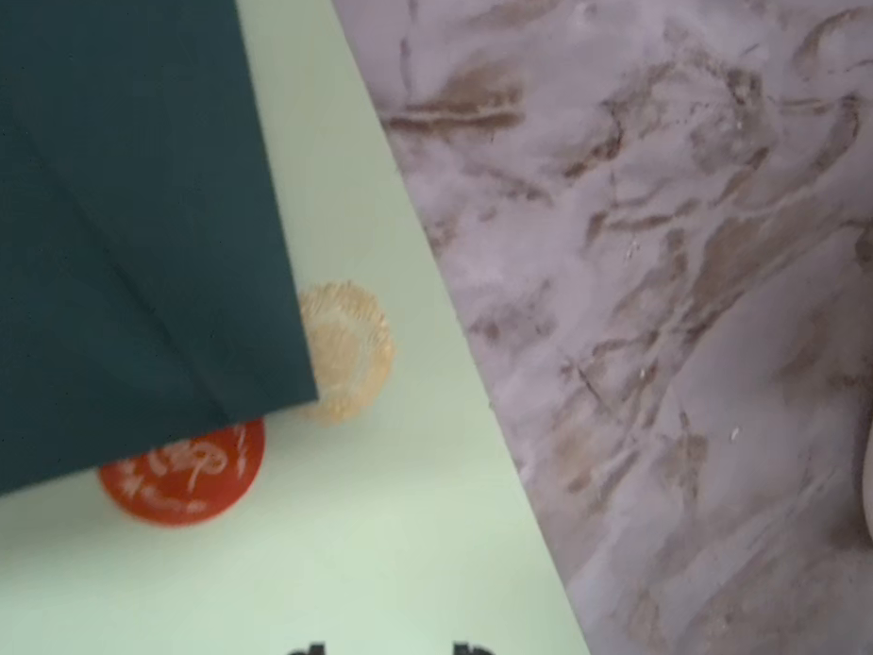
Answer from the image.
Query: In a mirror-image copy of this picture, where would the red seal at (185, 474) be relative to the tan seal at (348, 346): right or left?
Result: right
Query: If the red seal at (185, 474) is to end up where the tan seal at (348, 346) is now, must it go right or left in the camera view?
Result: right
